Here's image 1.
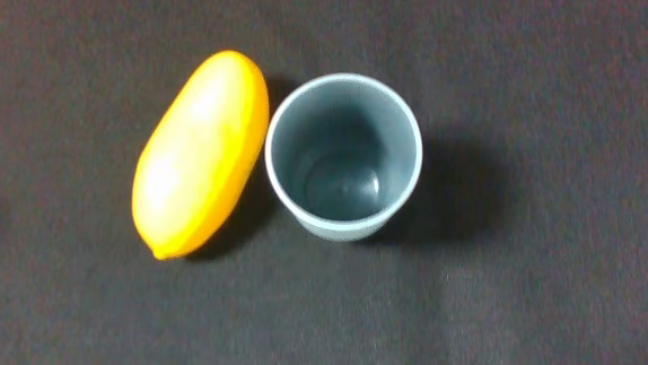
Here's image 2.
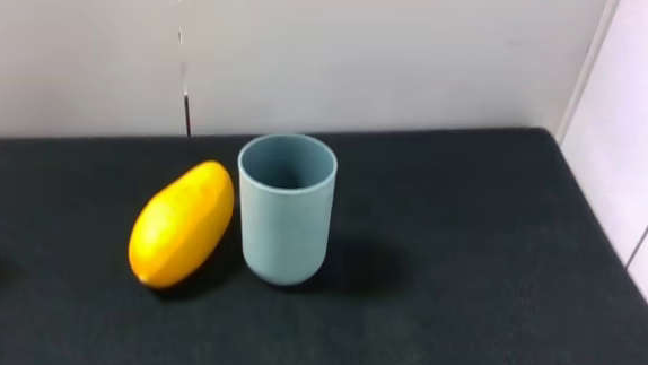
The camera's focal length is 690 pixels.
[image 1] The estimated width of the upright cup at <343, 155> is 7.3 cm.
